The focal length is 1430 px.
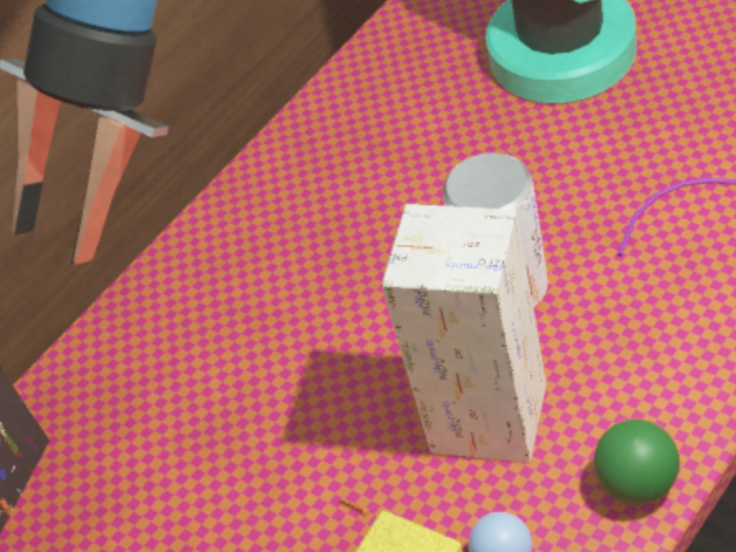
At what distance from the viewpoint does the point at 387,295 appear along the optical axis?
905mm

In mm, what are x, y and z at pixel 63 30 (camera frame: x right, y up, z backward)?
(-178, 143, -849)

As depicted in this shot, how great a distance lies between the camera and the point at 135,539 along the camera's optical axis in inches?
41.12

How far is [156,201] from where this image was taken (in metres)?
1.613

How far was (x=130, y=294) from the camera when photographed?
1204 millimetres

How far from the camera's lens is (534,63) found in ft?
4.060

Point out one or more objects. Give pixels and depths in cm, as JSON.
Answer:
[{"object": "ball", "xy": [499, 544], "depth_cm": 93.7}]

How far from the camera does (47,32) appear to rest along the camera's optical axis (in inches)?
33.65

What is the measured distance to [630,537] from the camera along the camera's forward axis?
38.02 inches

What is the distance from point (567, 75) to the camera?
122.4 centimetres

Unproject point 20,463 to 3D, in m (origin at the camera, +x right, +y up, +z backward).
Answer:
(-0.262, -0.142, -1.084)
